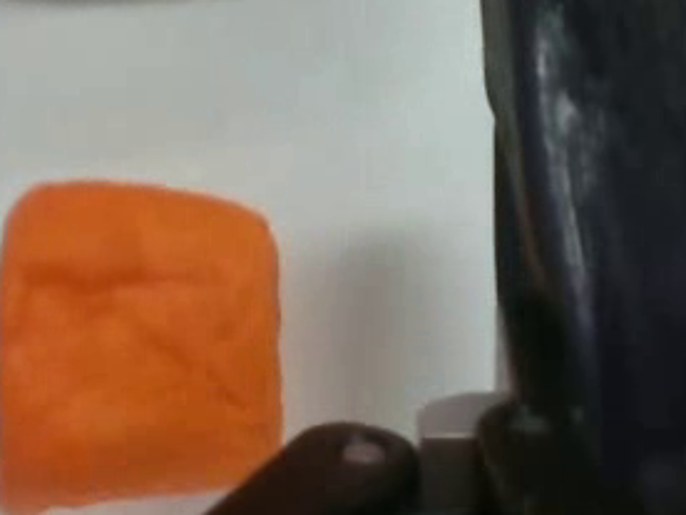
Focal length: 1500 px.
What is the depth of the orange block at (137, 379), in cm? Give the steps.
Physical size ≈ 5.2 cm
Edges: (137, 187), (137, 493)
Size in the image = 493 − 187 = 306 px
Distance from the camera = focal length × physical size ÷ size in the image = 1500 × 5.2 ÷ 306 = 25.5 cm
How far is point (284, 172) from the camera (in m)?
0.315
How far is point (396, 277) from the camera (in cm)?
31.1
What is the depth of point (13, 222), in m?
0.258
